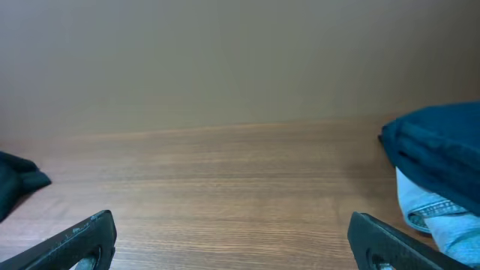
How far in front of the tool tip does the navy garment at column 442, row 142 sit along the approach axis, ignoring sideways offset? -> 17.1 cm
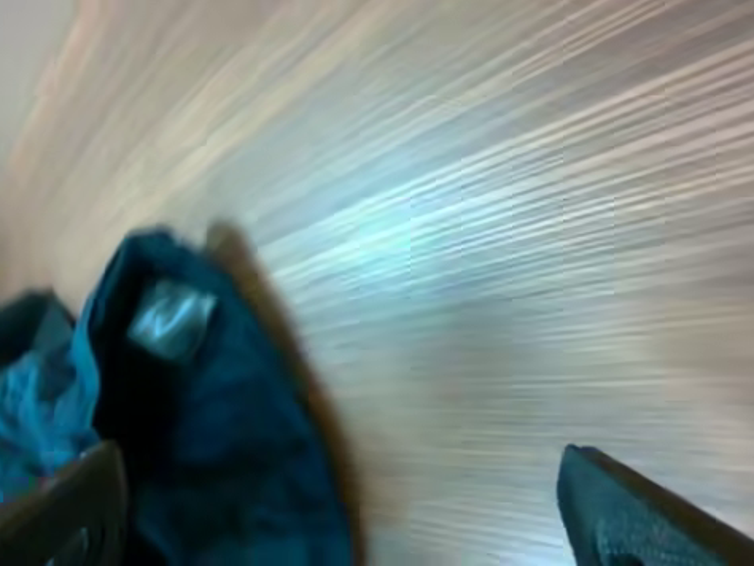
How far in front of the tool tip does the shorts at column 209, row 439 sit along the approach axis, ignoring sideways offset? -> 9.3 cm
